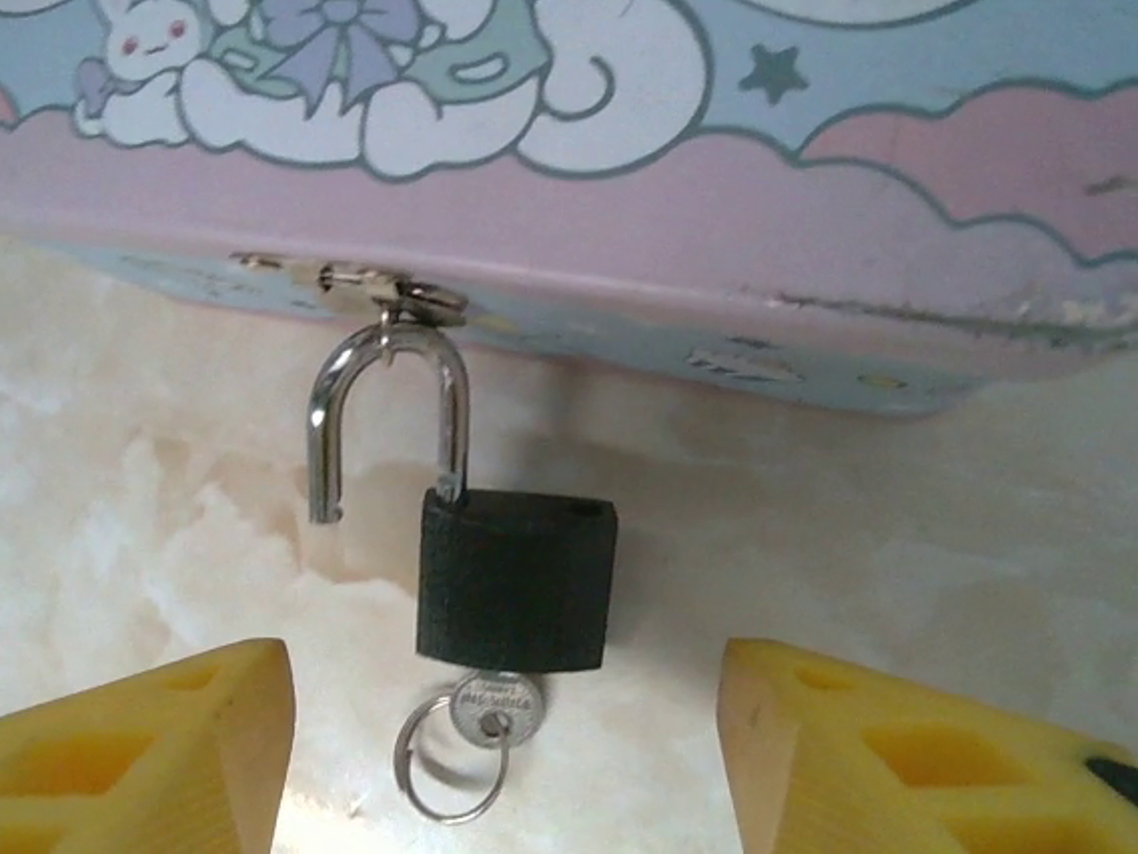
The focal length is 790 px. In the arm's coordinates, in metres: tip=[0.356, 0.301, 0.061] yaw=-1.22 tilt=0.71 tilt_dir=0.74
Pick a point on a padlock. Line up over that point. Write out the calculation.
Padlock: pixel (515, 580)
Where the gripper would land: (547, 656)
Error right in the picture ≈ -0.004 m
Error up in the picture ≈ 0.010 m
Picture right, in the arm's axes = (cos(yaw), sin(yaw)) = (cos(-1.22), sin(-1.22)) = (0.344, -0.939)
Picture up, in the arm's axes = (-sin(yaw), cos(yaw)) = (0.939, 0.344)
Move = error right × picture right + error up × picture up = -0.004 × (0.344, -0.939) + 0.010 × (0.939, 0.344) = (0.008, 0.007) m
Goal = tip + move = (0.356, 0.301) + (0.008, 0.007) = (0.364, 0.308) m
Length of the move = √(0.008² + 0.007²) = 0.011 m
Lined up before moving (within 0.02 m)? 0.011 < 0.02, so yes
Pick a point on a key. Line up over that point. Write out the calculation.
Key: pixel (497, 704)
Where the gripper would land: (547, 656)
Error right in the picture ≈ -0.018 m
Error up in the picture ≈ -0.014 m
Picture right, in the arm's axes = (cos(yaw), sin(yaw)) = (cos(-1.22), sin(-1.22)) = (0.344, -0.939)
Picture up, in the arm's axes = (-sin(yaw), cos(yaw)) = (0.939, 0.344)
Move = error right × picture right + error up × picture up = -0.018 × (0.344, -0.939) + (-0.014) × (0.939, 0.344) = (-0.019, 0.012) m
Goal = tip + move = (0.356, 0.301) + (-0.019, 0.012) = (0.337, 0.313) m
Length of the move = √((-0.019)² + 0.012²) = 0.022 m
Lined up before moving (within 0.02 m)? 0.022 ≥ 0.02, so no
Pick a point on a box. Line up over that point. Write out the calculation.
Box: pixel (662, 193)
Where the gripper would land: (547, 656)
Error right in the picture ≈ 0.023 m
Error up in the picture ≈ 0.048 m
Picture right, in the arm's axes = (cos(yaw), sin(yaw)) = (cos(-1.22), sin(-1.22)) = (0.344, -0.939)
Picture up, in the arm's axes = (-sin(yaw), cos(yaw)) = (0.939, 0.344)
Move = error right × picture right + error up × picture up = 0.023 × (0.344, -0.939) + 0.048 × (0.939, 0.344) = (0.053, -0.005) m
Goal = tip + move = (0.356, 0.301) + (0.053, -0.005) = (0.409, 0.296) m
Length of the move = √(0.053² + (-0.005)²) = 0.053 m
Lined up before moving (within 0.02 m)? 0.053 ≥ 0.02, so no
